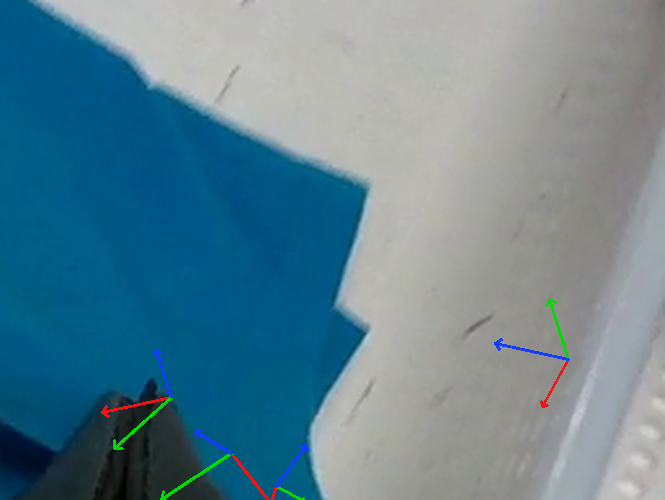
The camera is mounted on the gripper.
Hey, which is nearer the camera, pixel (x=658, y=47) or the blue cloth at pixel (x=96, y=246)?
the blue cloth at pixel (x=96, y=246)

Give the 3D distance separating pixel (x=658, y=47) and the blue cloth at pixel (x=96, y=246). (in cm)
approx. 18.7 cm

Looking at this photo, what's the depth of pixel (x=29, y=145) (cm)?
approx. 28.5 cm

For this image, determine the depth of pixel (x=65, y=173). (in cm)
approx. 28.7 cm

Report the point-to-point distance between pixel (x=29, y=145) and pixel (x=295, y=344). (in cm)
approx. 9.7 cm

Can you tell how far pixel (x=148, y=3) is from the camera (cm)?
approx. 30.6 cm

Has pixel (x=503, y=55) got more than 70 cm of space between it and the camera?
no

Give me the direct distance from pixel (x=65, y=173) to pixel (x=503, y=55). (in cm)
approx. 14.6 cm

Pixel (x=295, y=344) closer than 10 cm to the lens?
no

